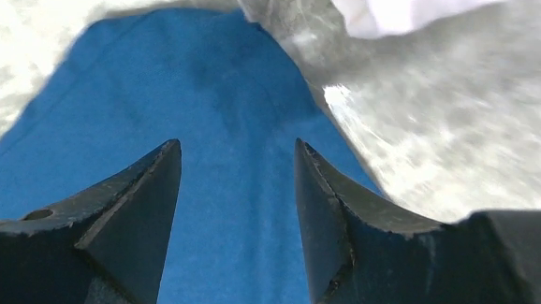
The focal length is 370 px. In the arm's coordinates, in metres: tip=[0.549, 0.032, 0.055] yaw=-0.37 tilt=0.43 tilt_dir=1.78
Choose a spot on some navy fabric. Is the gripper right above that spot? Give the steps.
Navy fabric: at (197, 77)
Going straight down, the gripper lands at: (254, 110)
Offset right in the picture ~ -0.027 m
Offset up in the picture ~ 0.015 m
Picture right, in the arm's axes = (cos(yaw), sin(yaw)) = (cos(-0.37), sin(-0.37)) = (0.932, -0.362)
Picture up, in the arm's axes = (-sin(yaw), cos(yaw)) = (0.362, 0.932)
Move = offset right * picture right + offset up * picture up = -0.027 * (0.932, -0.362) + 0.015 * (0.362, 0.932) = (-0.020, 0.024) m
New position = tip + move = (0.549, 0.032) + (-0.020, 0.024) = (0.529, 0.056) m
Distance to move = sqrt((-0.020)**2 + 0.024**2) = 0.031 m
Lined up (within 0.02 m)? 0.031 >= 0.02, so no
